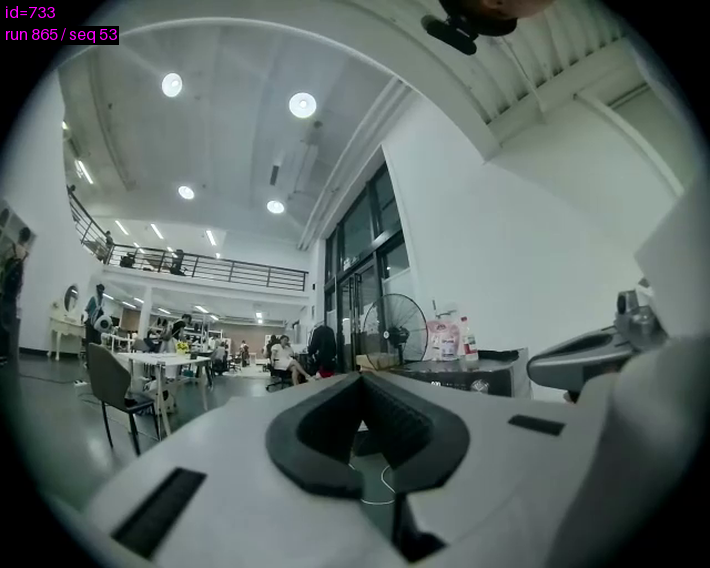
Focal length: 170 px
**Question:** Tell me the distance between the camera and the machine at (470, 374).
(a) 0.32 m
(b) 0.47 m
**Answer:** (b)

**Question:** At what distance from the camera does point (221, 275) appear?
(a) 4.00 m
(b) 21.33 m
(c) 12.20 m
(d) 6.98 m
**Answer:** (a)

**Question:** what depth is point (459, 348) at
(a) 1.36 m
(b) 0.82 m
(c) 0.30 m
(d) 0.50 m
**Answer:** (b)

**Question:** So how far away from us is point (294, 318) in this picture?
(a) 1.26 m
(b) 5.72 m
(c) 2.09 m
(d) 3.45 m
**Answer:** (b)

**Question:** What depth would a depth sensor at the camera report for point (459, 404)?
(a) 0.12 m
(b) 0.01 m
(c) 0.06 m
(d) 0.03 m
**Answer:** (c)

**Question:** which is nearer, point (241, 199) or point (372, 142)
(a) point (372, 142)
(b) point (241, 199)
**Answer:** (a)

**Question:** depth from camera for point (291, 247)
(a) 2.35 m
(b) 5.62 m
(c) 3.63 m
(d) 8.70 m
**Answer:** (b)

